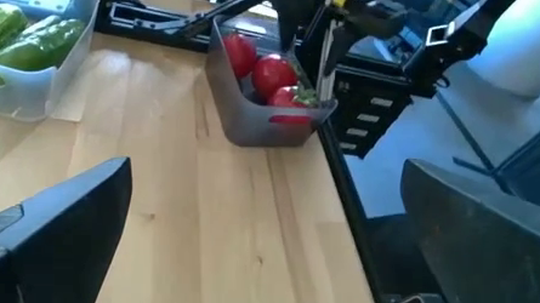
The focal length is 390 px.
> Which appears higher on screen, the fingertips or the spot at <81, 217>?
the fingertips
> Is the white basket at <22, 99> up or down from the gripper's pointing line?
down
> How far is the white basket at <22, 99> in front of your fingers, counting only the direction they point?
29.6 centimeters
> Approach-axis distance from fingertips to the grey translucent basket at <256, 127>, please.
36.0 centimeters
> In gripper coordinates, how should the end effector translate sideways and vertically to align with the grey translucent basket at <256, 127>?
2.0 centimeters right, then 13.6 centimeters down
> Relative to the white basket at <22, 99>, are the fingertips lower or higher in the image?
lower
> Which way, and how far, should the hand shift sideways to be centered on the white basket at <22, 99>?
23.3 centimeters left
